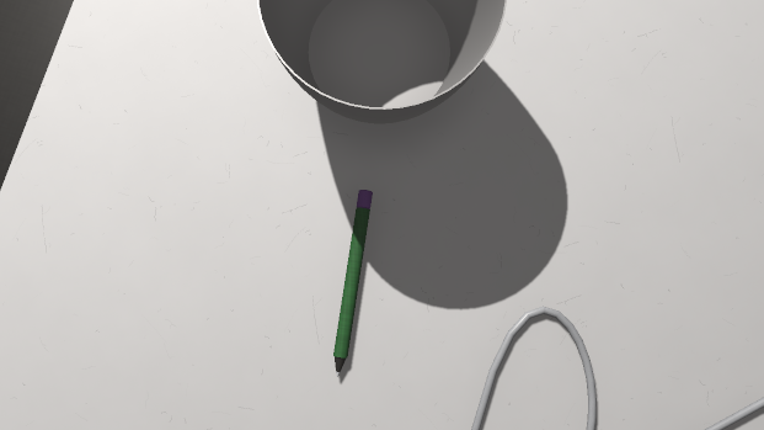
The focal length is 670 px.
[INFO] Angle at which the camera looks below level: 84°
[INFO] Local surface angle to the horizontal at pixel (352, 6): 0°
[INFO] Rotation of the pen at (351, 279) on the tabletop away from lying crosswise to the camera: 81°
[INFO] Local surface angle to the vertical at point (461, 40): 15°
